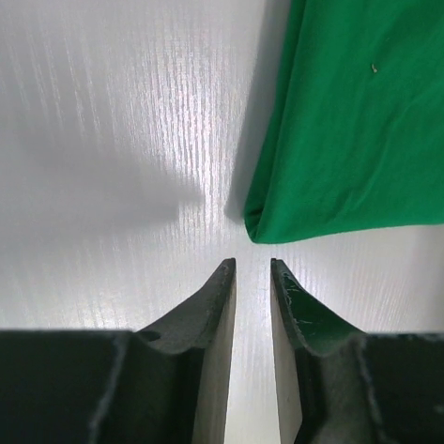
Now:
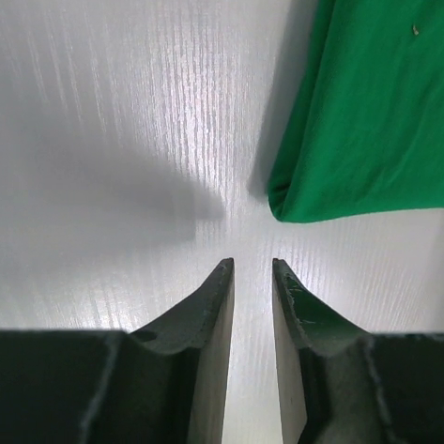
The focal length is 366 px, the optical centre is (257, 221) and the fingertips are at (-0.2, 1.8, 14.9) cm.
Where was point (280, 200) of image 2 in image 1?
[254, 223]
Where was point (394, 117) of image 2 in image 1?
[359, 146]
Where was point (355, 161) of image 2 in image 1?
[323, 187]
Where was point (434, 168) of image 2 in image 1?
[401, 189]
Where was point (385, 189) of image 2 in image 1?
[353, 210]
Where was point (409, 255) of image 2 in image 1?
[387, 268]
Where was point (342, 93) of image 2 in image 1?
[307, 127]
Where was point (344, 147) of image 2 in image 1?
[312, 175]
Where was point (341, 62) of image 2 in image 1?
[304, 100]
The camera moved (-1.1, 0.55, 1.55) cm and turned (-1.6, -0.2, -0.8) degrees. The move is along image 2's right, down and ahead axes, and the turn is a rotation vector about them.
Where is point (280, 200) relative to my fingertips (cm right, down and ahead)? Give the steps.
Match in image 1: (254, 223)
Lens distortion: small
Without the rotation = (254, 223) rotated by (1.6, 0.2, 0.8) degrees = (255, 213)
Shift in x = 255 - 280 = -25 px
Pixels from centre = 255 - 257 = -2 px
Depth = (focal length * move right - pixels from centre * move ahead) / shift = (366 * (-1.1) - (-2) * 1.55) / (-25) = (-402.6 - (-3.1)) / (-25) = -399.5 / (-25) = 16.0 cm
Right of the camera = (x - centre x) * depth / focal length = (280 - 257) * 16.0 / 366 = 1.0 cm
Down from the camera = (y - centre y) * depth / focal length = (200 - 221) * 16.0 / 366 = -0.9 cm
From the fingertips = (right, down, depth) - fingertips = (1.0, -0.9, 16.0) - (-0.2, 1.8, 14.9) = (1.2, -2.7, 1.1) cm
Between the fingers? no
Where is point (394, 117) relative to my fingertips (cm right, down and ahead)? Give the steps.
Match in image 1: (359, 146)
Lens distortion: small
Without the rotation = (359, 146) rotated by (1.6, 0.2, 0.8) degrees = (362, 137)
Shift in x = 362 - 394 = -32 px
Pixels from centre = 362 - 257 = 105 px
Depth = (focal length * move right - pixels from centre * move ahead) / shift = (366 * (-1.1) - 105 * 1.55) / (-32) = (-402.6 - 162.75) / (-32) = -565.35 / (-32) = 17.7 cm
Right of the camera = (x - centre x) * depth / focal length = (394 - 257) * 17.7 / 366 = 6.6 cm
Down from the camera = (y - centre y) * depth / focal length = (117 - 221) * 17.7 / 366 = -5.0 cm
From the fingertips = (right, down, depth) - fingertips = (6.6, -5.0, 17.7) - (-0.2, 1.8, 14.9) = (6.8, -6.8, 2.8) cm
Between the fingers? no
